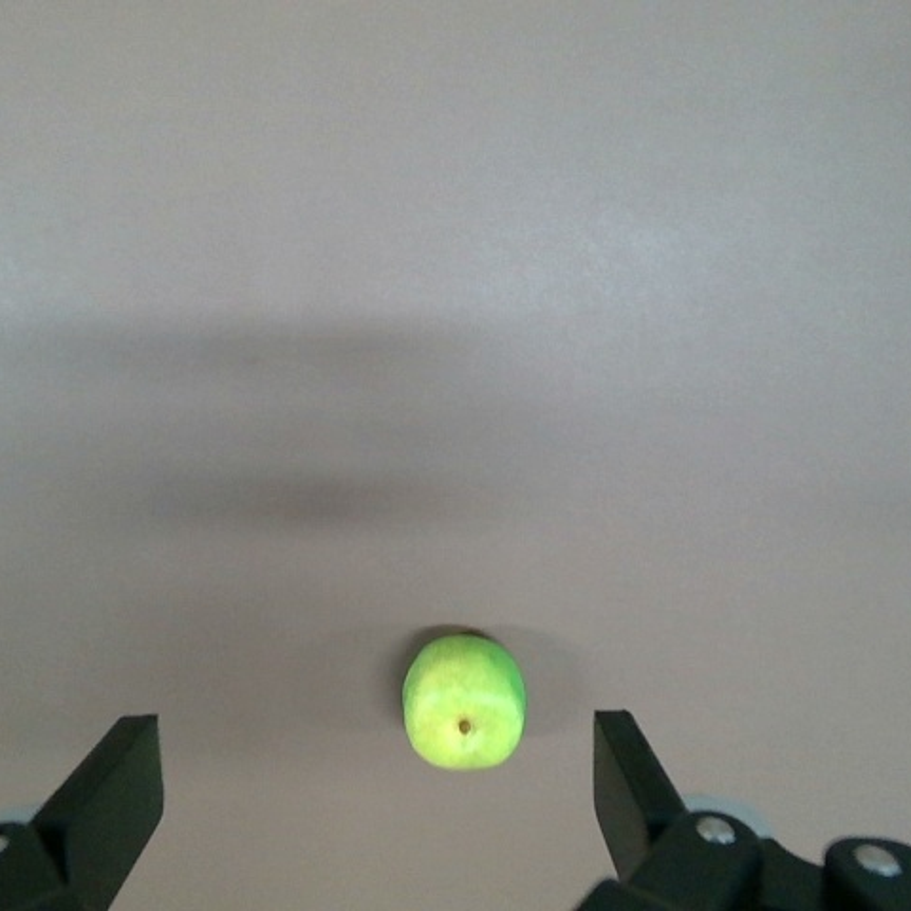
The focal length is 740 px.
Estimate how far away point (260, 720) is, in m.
0.52
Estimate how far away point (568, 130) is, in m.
0.43
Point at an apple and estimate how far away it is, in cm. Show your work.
Position in the image: (465, 693)
Edge pixels: (464, 634), (464, 769)
Size in pixels = 769 − 634 = 135 px
Real size ≈ 8.2 cm
Distance from the camera = focal length × real size / size in pixels = 740 × 8.2 / 135 = 44.9 cm
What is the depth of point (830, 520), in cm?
47.5
